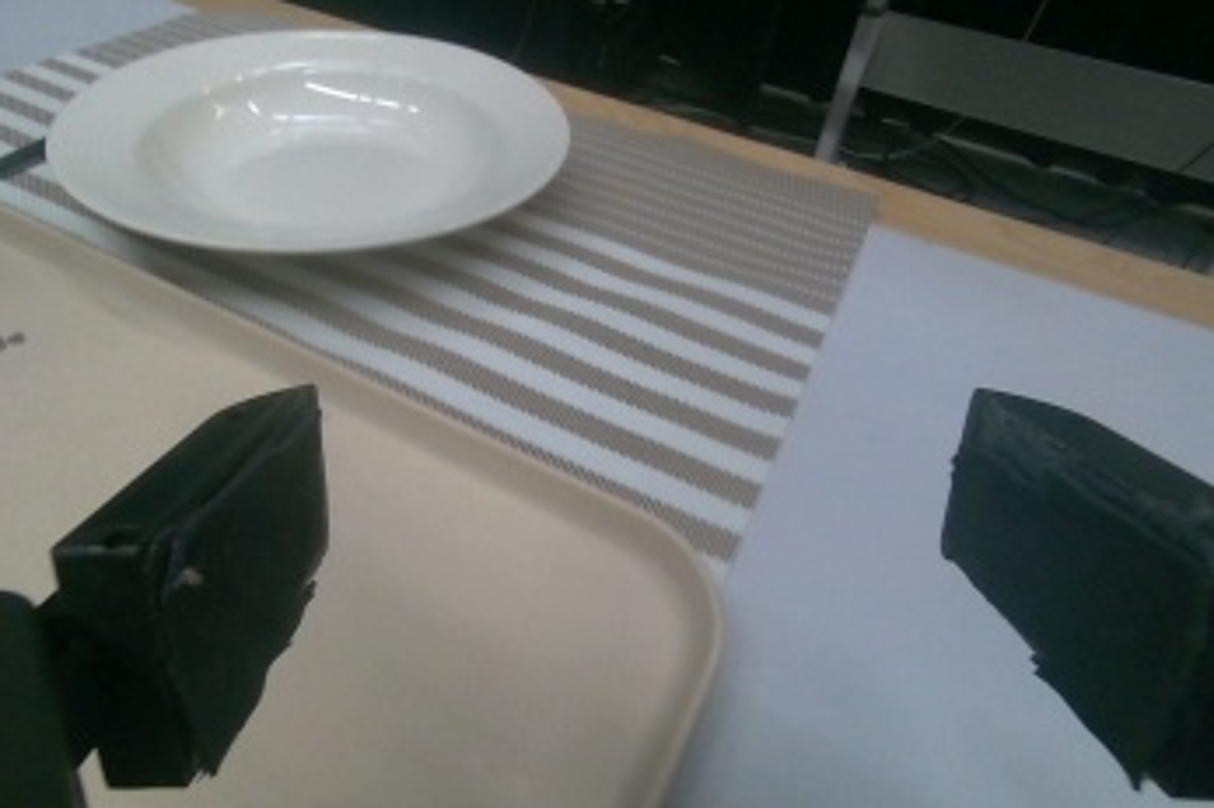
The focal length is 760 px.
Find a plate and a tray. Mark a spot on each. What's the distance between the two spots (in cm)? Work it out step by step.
Plate: pixel (264, 141), depth: about 36.3 cm
Tray: pixel (495, 669), depth: about 18.7 cm
Offset across the image: about 22.6 cm
Depth offset = 36.3 - 18.7 = 17.6 cm
Total distance = sqrt(offset across the image^2 + depth offset^2) = sqrt(22.6^2 + 17.6^2) = 28.6 cm
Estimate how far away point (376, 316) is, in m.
0.286
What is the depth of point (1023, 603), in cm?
8.1
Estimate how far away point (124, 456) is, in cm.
22.5
